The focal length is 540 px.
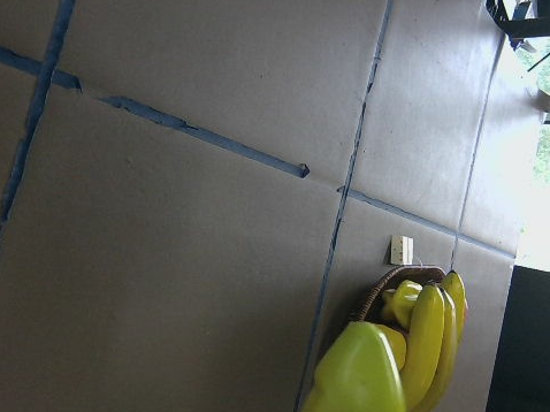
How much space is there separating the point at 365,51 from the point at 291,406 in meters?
0.44

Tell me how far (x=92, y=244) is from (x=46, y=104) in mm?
108

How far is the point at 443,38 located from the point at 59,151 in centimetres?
64.1

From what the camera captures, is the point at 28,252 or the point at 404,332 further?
the point at 404,332

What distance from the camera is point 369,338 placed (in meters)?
0.17

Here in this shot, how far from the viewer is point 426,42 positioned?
0.77 metres

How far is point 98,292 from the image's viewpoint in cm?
41.8

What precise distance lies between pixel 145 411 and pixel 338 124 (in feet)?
1.20

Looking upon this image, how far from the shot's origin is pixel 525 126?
1207mm

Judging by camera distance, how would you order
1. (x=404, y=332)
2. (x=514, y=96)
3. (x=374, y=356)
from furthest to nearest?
(x=514, y=96) > (x=404, y=332) > (x=374, y=356)

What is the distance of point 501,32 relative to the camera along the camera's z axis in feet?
3.28

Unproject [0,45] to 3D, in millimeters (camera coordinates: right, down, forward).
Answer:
(-172, -101, 336)

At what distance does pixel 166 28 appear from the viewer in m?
0.43

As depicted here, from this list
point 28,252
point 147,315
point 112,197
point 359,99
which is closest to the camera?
point 28,252

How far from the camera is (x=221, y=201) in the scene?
1.649ft

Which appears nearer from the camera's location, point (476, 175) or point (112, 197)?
point (112, 197)

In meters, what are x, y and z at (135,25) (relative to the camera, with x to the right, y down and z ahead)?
(-0.106, -0.137, 0.405)

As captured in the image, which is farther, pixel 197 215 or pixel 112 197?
pixel 197 215

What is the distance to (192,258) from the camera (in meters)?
0.49

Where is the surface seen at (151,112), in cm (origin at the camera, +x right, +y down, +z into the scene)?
(-9.9, -7.5, 42.8)

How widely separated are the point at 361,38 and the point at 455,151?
354 millimetres

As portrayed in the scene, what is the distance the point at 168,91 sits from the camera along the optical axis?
1.435 feet

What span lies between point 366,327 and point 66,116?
0.29 meters
